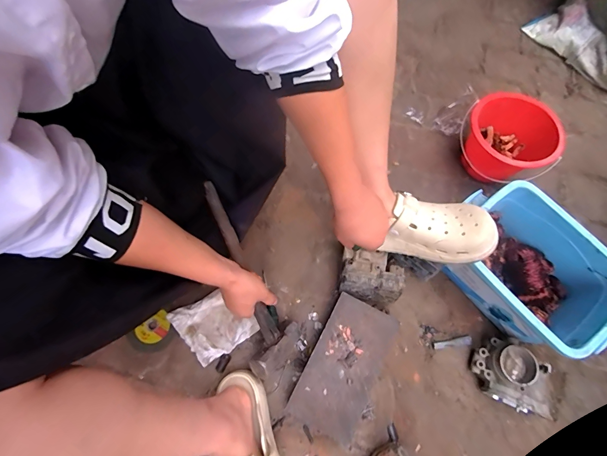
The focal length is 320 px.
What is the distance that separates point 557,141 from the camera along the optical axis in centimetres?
64.5

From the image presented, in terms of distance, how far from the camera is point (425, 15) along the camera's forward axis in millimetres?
982

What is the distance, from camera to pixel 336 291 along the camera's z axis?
0.658m

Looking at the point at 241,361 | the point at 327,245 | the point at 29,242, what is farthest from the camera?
the point at 327,245

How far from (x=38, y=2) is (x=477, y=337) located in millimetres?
752

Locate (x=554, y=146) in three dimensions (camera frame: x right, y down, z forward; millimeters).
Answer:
(503, -163, 647)

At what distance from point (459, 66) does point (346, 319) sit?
0.756 meters

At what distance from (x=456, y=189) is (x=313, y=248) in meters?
0.366

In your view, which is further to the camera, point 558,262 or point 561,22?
point 561,22

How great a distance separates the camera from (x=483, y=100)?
2.265 feet

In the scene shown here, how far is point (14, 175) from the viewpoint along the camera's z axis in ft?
0.775

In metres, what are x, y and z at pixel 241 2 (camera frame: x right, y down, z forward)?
(-0.044, -0.161, 0.230)

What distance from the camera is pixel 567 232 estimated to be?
0.560 meters

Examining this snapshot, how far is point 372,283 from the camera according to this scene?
58.0 cm

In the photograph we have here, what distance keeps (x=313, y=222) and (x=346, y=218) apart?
0.317 metres

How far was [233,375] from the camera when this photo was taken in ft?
1.888

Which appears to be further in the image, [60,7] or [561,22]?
[561,22]

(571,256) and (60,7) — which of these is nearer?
(60,7)

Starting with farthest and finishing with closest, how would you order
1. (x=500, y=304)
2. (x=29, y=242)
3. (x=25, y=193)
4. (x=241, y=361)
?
(x=241, y=361)
(x=500, y=304)
(x=29, y=242)
(x=25, y=193)

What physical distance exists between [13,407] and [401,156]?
778 mm

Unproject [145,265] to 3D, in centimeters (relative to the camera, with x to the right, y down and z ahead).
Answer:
(-19.0, 4.5, 38.8)

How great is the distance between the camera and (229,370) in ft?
2.004

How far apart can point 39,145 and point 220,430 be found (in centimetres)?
41.8
